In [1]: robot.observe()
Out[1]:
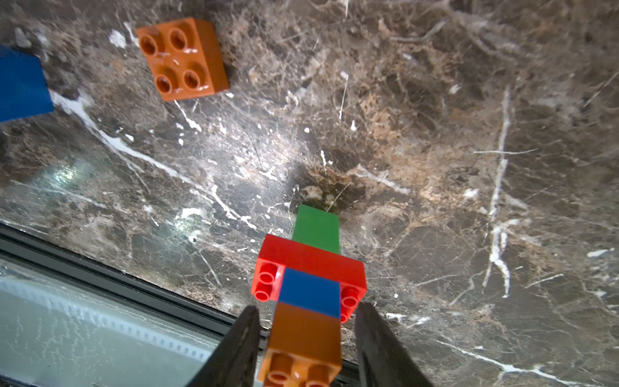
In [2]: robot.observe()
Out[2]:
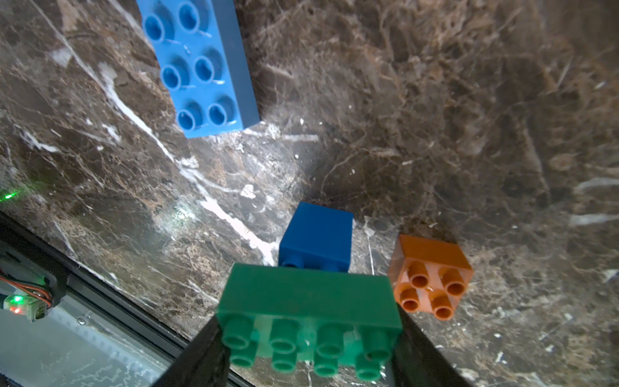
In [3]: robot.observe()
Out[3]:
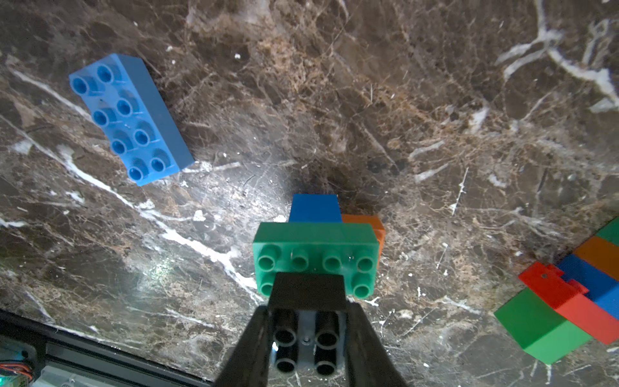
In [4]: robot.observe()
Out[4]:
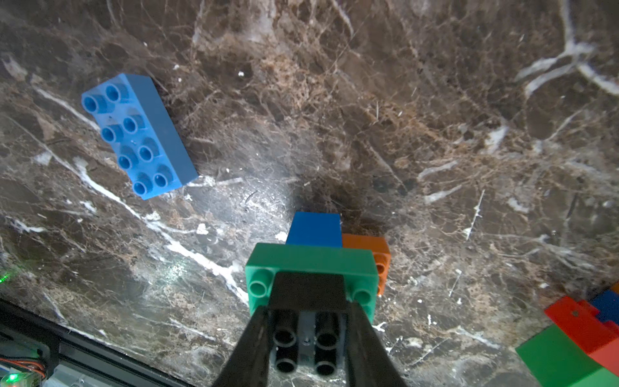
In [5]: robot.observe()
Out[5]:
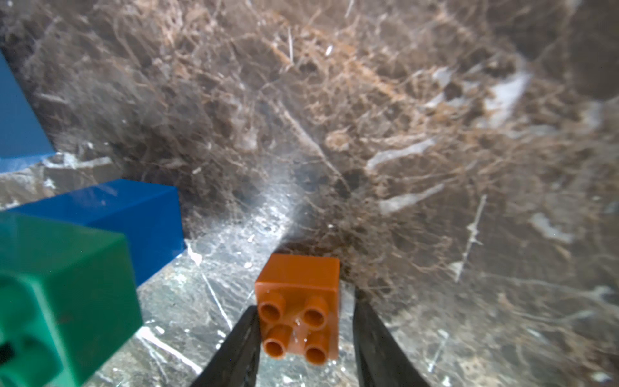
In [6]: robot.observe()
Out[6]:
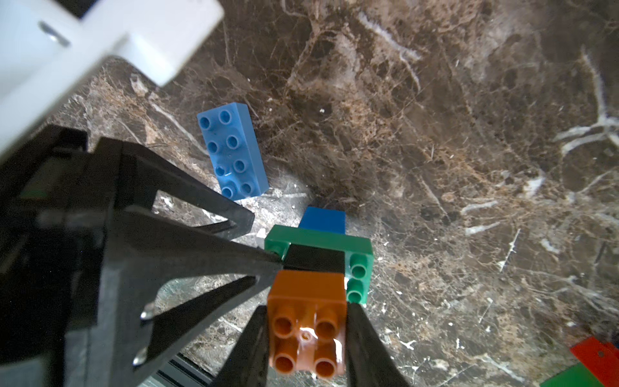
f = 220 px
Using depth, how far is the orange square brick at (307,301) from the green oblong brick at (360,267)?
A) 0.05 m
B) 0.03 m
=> A) 0.05 m
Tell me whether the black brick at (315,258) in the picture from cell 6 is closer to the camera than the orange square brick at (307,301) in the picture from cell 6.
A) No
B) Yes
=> A) No
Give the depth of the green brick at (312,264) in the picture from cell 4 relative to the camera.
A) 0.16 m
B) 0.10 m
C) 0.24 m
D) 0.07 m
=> B) 0.10 m
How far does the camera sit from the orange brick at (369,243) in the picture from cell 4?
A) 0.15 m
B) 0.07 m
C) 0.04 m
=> A) 0.15 m
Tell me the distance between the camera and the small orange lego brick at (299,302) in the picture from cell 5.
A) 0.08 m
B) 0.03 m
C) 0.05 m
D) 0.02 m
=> A) 0.08 m
